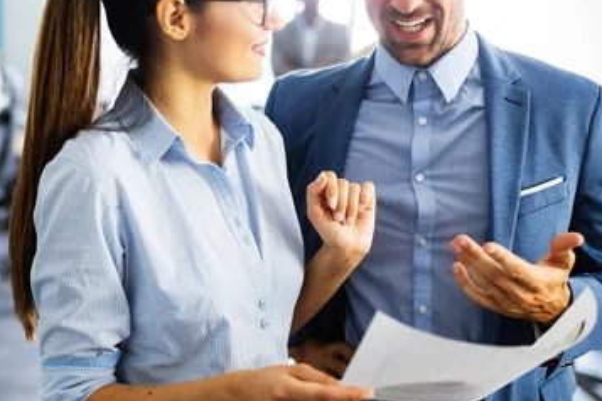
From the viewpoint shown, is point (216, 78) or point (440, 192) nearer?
point (216, 78)

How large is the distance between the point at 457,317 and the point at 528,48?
3.86 metres

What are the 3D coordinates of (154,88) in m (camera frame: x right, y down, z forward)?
(-0.20, -0.15, 1.07)

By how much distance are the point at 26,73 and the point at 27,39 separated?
0.81ft

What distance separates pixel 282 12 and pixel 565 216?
52cm

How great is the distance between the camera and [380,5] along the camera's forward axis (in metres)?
1.23

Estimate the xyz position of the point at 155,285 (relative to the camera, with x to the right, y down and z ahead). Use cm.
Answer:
(-17, 10, 94)

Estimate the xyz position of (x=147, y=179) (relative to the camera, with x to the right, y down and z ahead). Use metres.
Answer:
(-0.19, -0.03, 0.98)

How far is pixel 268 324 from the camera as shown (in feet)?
3.49

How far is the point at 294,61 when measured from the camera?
4.64 m

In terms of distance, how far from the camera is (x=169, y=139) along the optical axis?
1008 millimetres

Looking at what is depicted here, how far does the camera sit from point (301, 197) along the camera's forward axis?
1.33 meters

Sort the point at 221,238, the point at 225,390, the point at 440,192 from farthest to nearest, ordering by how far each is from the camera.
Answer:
the point at 440,192 → the point at 221,238 → the point at 225,390

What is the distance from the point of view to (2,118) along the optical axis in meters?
4.03

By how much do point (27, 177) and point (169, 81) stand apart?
0.23 meters

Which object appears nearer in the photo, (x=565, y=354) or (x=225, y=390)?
(x=225, y=390)

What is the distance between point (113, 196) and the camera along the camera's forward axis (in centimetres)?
92

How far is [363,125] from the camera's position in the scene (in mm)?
1326

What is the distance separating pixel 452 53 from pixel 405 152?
0.56 feet

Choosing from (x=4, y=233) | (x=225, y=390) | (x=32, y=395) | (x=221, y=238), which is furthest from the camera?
(x=4, y=233)

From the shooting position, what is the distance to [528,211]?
1195 mm

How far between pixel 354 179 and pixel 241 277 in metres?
0.35
